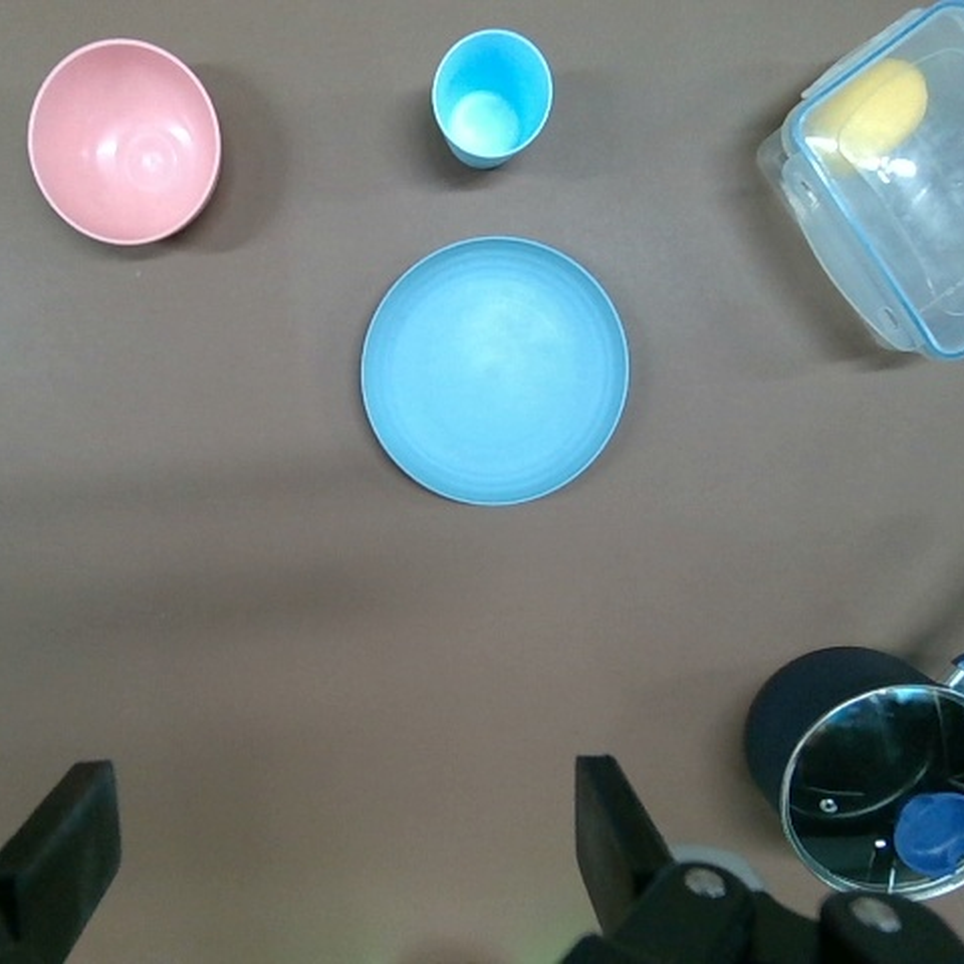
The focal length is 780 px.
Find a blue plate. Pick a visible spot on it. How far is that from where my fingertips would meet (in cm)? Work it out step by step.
Where the fingertips would meet: pixel (349, 768), depth ≈ 16.4 cm
Blue plate: pixel (495, 370), depth ≈ 59.6 cm
Forward = object depth - fingertip depth = 59.6 - 16.4 = 43.2 cm
Right of the fingertips ≈ 8.3 cm
Down from the fingertips ≈ -14.7 cm
Total distance = √(forward² + right² + down²) = √(43.2² + 8.3² + (-14.7)²) = 46.4 cm
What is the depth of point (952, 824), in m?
0.51
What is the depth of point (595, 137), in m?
0.57
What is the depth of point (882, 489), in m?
0.60
